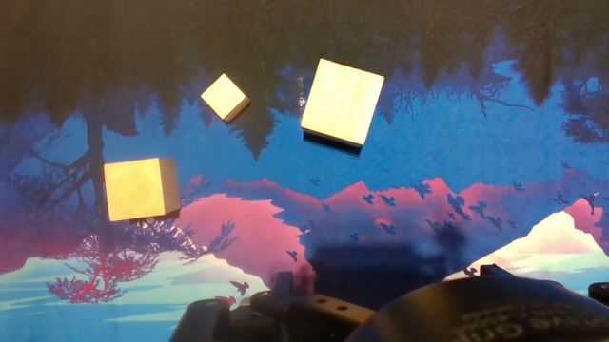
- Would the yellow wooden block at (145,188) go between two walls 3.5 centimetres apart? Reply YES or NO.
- NO
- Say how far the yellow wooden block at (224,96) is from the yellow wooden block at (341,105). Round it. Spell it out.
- eleven centimetres
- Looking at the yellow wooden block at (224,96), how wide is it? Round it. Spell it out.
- three centimetres
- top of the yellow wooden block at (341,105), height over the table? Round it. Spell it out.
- six centimetres
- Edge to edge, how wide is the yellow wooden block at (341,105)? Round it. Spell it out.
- six centimetres
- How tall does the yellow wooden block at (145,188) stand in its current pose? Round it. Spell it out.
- five centimetres
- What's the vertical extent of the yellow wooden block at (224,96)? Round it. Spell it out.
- three centimetres
